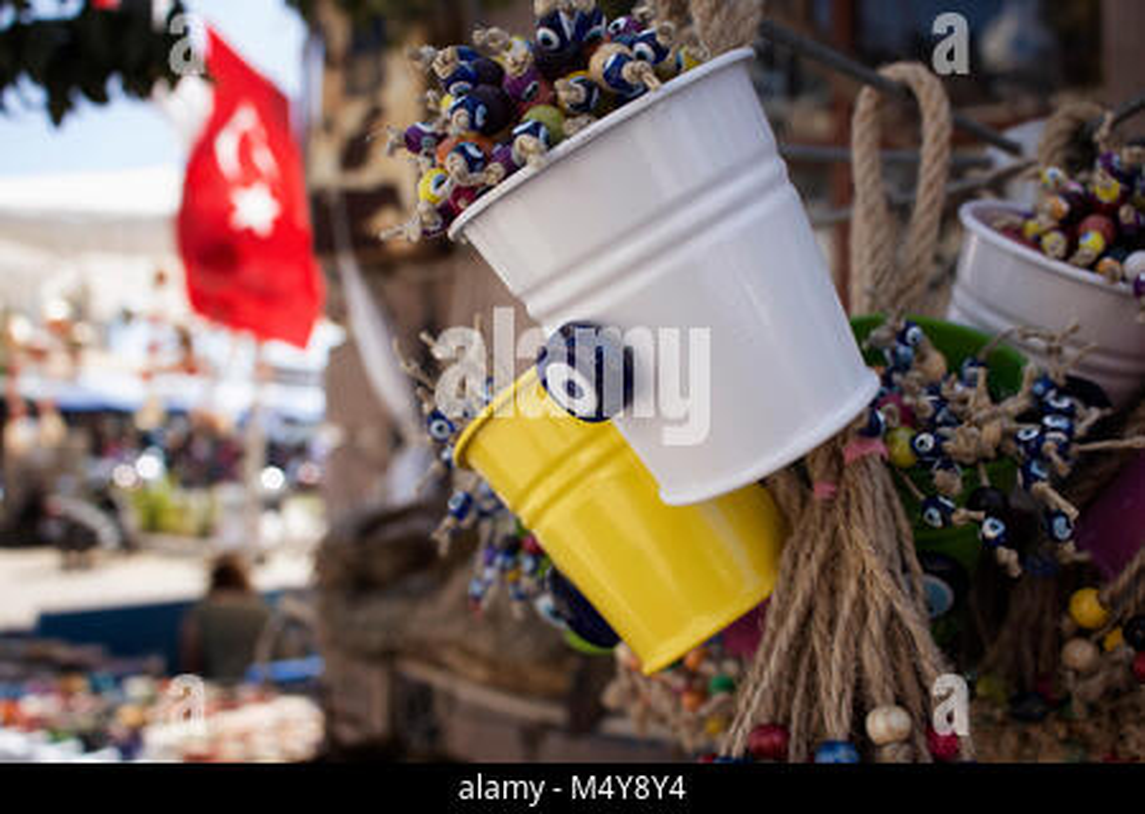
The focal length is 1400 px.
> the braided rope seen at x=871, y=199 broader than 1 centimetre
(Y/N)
Y
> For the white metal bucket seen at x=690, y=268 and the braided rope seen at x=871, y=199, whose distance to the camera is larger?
the braided rope
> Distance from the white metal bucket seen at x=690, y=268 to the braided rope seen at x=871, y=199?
around 11.3 centimetres
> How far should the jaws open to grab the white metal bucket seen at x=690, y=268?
around 10.8 centimetres
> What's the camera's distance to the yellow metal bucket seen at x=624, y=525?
around 43.2 centimetres
